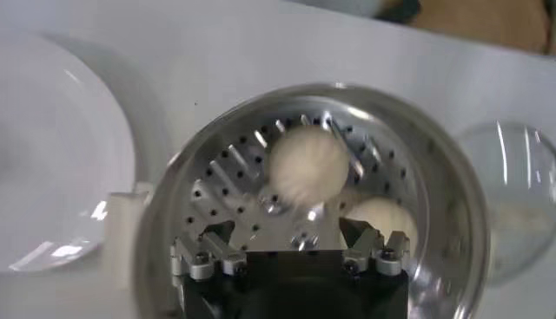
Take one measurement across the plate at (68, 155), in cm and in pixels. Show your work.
Physical span: about 28.5 cm
Opposite edges: (67, 53), (67, 262)
Span in pixels = 262 - 53 = 209 px
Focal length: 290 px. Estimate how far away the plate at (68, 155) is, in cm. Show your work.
Distance = focal length * physical span / span in pixels = 290 * 28.5 / 209 = 39.5 cm
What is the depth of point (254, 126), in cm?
27.6
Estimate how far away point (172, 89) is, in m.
0.401
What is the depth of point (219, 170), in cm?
28.0
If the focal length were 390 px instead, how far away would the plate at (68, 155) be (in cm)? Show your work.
Distance = focal length * physical span / span in pixels = 390 * 28.5 / 209 = 53.2 cm
